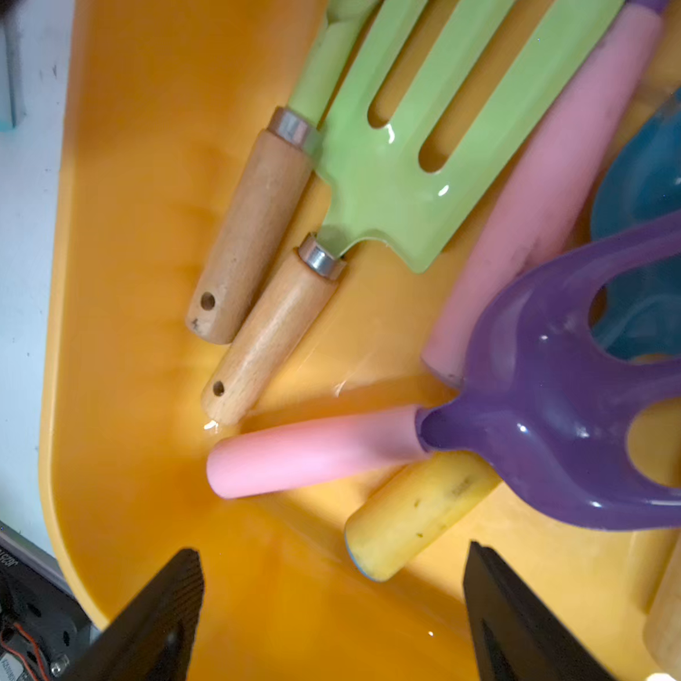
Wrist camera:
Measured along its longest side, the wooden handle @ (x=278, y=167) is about eight centimetres.
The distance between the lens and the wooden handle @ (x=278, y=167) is fourteen centimetres.
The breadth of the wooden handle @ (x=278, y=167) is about two centimetres.
